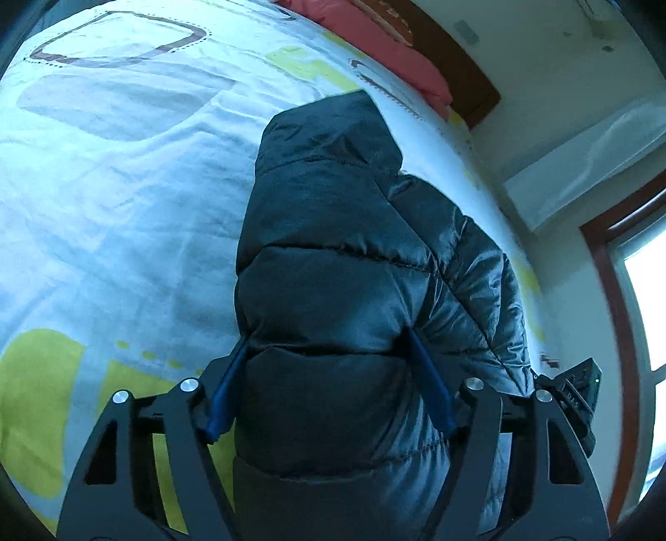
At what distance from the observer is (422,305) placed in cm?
12.7

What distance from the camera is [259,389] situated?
0.087 meters

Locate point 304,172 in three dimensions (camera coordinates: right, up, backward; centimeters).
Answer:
(-1.5, 5.1, -12.3)

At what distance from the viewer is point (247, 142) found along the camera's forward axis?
170 mm

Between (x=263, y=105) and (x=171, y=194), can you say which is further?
(x=263, y=105)

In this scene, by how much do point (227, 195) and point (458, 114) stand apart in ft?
5.297

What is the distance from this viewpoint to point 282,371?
8.7cm

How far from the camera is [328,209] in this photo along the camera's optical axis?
114mm

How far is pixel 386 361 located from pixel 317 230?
62mm

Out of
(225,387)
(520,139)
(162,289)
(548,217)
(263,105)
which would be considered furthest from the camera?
(520,139)

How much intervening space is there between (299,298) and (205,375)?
1.81 inches

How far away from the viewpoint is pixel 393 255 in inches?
4.71

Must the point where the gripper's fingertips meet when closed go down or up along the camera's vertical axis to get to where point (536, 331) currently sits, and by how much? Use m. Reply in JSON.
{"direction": "down", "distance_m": 0.124}

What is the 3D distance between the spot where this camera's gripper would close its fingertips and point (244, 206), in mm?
95

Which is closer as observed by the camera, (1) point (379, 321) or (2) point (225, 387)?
(2) point (225, 387)

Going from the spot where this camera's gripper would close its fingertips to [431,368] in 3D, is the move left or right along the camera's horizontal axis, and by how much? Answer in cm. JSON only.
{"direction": "right", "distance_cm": 3.6}

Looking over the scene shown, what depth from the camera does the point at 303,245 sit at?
0.106m

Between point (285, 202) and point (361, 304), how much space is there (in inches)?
2.27

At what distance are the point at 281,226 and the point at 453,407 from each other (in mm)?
96

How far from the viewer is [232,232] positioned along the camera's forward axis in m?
0.137

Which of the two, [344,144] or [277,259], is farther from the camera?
[344,144]

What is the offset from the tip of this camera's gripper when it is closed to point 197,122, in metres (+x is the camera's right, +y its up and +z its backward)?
(-0.101, 0.145, -0.016)

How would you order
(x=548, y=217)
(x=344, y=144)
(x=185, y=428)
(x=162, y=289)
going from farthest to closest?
(x=548, y=217), (x=344, y=144), (x=162, y=289), (x=185, y=428)

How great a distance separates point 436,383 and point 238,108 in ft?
0.780

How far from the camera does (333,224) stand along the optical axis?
11.0cm

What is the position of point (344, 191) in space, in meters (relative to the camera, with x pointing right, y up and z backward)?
(0.005, 0.040, -0.122)

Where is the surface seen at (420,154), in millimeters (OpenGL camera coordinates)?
(153, 210, -405)
